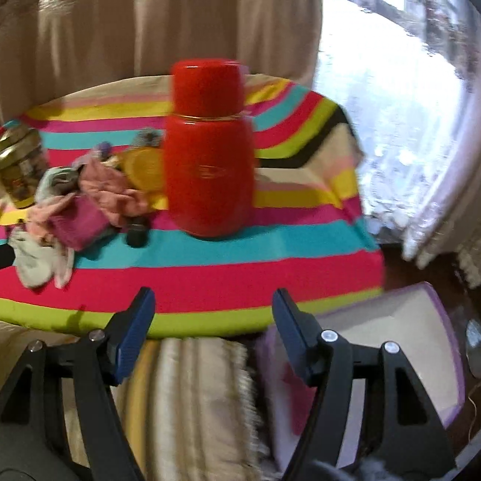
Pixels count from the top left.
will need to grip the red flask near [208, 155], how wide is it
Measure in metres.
0.109 metres.
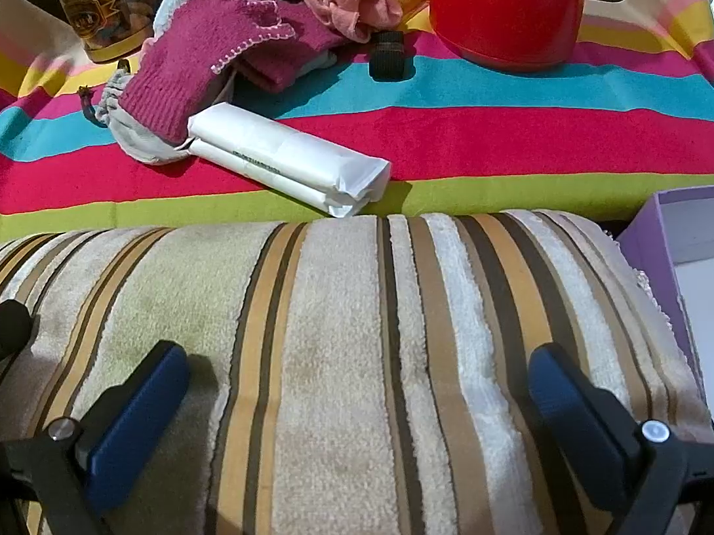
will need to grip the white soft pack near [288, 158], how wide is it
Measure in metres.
0.037 metres.
